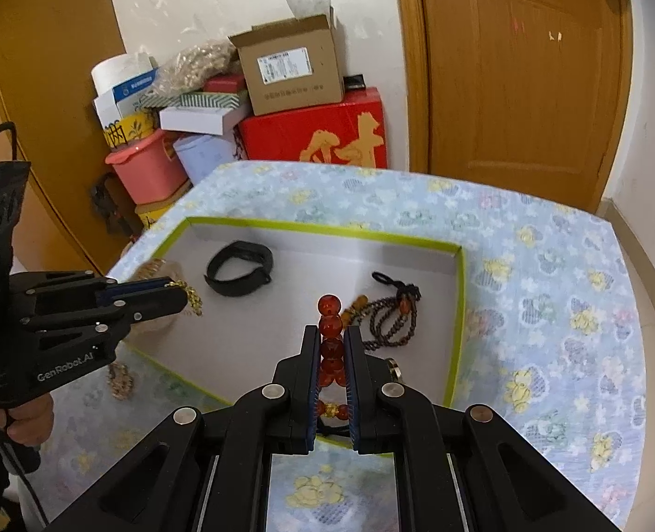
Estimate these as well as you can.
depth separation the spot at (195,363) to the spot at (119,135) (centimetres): 41.8
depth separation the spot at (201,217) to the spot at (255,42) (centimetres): 24.6
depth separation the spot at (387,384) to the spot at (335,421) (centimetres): 8.3
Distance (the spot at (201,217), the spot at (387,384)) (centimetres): 27.3
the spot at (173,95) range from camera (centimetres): 56.6
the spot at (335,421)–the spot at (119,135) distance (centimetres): 91.1
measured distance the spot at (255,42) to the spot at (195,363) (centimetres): 71.0
